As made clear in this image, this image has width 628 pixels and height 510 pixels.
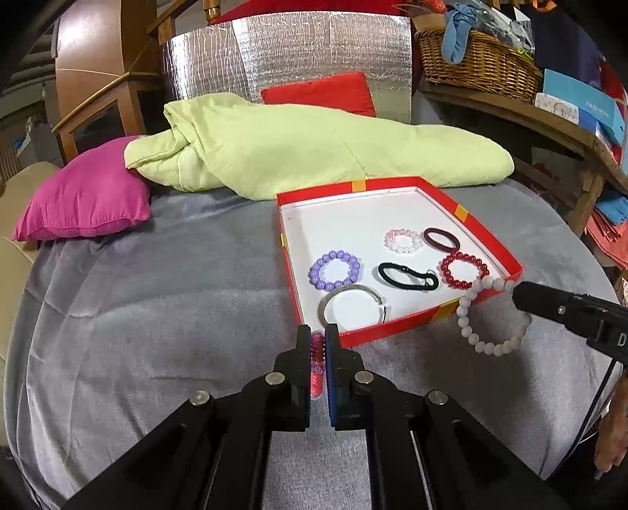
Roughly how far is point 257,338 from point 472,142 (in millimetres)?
581

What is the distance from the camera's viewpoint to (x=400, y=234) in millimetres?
308

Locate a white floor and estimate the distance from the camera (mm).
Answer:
(353, 219), 349 mm

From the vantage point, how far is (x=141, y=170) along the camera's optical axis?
36.2cm

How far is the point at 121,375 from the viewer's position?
0.618 feet

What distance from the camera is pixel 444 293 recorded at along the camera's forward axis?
234mm

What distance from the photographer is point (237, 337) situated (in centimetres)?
22.6

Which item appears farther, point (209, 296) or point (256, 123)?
point (256, 123)

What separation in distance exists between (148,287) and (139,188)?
23.6 cm

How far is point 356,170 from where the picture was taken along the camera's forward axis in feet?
1.347

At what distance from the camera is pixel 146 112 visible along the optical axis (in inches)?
23.40

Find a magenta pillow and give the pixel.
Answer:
[86, 196]

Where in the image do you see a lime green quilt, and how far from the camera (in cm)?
[314,145], 38.2 cm

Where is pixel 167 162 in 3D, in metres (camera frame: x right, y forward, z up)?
(-0.279, 0.366, 0.204)

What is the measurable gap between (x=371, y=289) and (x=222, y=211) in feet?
1.061

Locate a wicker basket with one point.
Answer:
(478,58)

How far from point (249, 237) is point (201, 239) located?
0.090 meters

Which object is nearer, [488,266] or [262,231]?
[488,266]

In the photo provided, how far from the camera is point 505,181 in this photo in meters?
0.459

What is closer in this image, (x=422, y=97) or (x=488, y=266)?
(x=488, y=266)

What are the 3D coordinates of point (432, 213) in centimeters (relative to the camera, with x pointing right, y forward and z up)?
(19.2, 34.9, 9.0)
